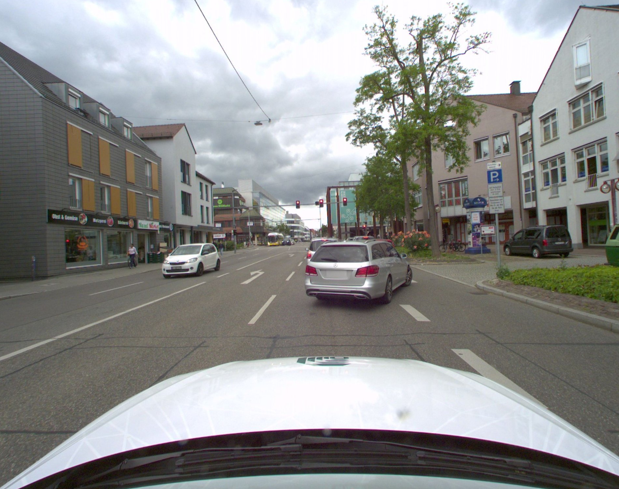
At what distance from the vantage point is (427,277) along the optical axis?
38.7 feet

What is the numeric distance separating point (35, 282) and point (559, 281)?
20.5m

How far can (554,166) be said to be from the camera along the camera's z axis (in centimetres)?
2467

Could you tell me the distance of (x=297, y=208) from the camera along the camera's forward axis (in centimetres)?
4125

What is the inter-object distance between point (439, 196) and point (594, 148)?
15196 mm

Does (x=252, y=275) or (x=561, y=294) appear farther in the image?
(x=252, y=275)

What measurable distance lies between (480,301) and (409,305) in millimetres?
1805

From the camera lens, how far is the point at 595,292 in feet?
20.0

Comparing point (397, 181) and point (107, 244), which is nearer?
point (107, 244)

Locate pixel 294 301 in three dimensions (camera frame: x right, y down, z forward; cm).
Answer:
(-36, 139, 797)

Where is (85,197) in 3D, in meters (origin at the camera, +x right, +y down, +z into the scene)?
(-12.96, -2.72, 18.72)

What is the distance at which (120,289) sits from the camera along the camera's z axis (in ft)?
37.1

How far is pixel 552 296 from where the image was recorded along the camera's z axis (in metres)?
6.77

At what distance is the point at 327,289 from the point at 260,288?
3562mm

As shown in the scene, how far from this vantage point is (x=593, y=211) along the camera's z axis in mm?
22879

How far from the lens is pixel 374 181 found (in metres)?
28.9

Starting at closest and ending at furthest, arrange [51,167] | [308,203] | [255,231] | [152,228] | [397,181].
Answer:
1. [51,167]
2. [152,228]
3. [397,181]
4. [308,203]
5. [255,231]

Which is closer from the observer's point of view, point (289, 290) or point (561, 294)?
point (561, 294)

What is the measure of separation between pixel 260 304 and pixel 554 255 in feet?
61.4

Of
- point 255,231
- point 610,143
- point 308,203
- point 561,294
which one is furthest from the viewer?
point 255,231

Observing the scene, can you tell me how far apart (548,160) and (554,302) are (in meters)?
23.3

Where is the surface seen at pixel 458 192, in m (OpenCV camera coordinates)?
(15.99, -5.47, 33.37)

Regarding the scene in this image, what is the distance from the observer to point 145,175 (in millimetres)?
25384
